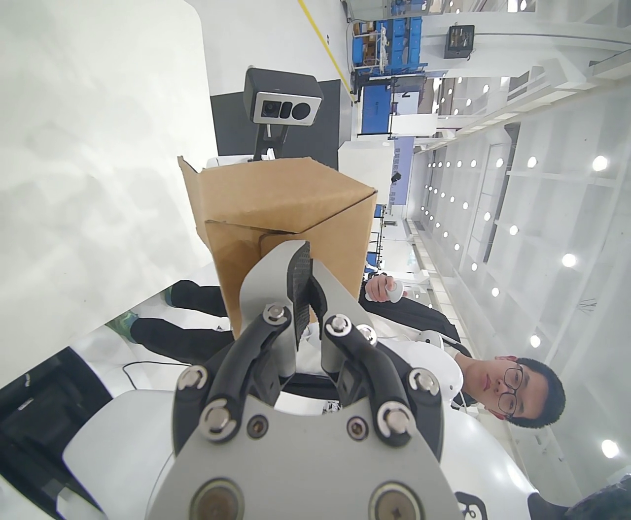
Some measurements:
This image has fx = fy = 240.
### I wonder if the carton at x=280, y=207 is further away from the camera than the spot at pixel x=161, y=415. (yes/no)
no

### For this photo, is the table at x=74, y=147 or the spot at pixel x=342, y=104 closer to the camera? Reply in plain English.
I'd say the table at x=74, y=147.

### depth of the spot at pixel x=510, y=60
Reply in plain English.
The spot at pixel x=510, y=60 sits about 444.9 cm away.

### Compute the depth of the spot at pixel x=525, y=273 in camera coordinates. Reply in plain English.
Somewhere near 452.1 cm.

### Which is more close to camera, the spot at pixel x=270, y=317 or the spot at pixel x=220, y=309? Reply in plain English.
The spot at pixel x=270, y=317 is closer to the camera.

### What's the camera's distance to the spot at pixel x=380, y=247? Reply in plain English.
That's 669.3 cm.

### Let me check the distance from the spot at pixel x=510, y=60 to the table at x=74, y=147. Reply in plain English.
Approximately 746.8 cm.

